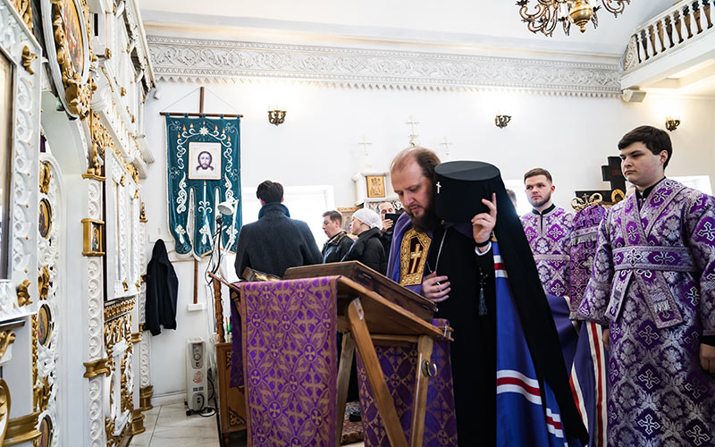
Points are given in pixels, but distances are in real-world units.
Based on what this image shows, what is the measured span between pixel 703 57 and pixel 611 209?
6375 mm

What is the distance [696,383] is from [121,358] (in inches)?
150

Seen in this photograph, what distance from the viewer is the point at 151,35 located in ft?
21.9

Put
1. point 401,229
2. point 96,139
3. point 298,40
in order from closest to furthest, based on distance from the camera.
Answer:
1. point 401,229
2. point 96,139
3. point 298,40

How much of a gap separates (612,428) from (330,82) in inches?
236

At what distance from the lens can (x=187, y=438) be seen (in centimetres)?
418

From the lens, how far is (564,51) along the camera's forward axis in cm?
830

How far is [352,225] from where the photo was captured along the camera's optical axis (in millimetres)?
4672

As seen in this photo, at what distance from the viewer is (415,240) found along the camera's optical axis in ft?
6.74

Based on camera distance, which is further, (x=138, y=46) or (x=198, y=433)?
(x=138, y=46)

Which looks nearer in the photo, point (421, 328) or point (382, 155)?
point (421, 328)

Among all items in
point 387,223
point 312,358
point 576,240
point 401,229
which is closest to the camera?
point 312,358

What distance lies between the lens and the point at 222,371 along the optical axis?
12.7 ft

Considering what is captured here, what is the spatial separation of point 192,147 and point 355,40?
9.61ft

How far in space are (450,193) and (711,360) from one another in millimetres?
1470

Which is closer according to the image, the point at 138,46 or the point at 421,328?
the point at 421,328

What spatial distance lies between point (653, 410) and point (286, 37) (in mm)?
6530

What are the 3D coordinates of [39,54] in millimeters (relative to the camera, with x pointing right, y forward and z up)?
(-1108, 1720, 591)

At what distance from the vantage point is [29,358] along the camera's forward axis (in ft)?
5.17

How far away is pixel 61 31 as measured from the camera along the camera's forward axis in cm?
202

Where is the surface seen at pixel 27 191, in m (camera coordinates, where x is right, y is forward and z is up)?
(-1.06, 1.58, 0.10)

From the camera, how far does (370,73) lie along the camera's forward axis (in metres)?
7.48

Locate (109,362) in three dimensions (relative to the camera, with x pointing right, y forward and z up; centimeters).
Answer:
(-157, 312, -88)
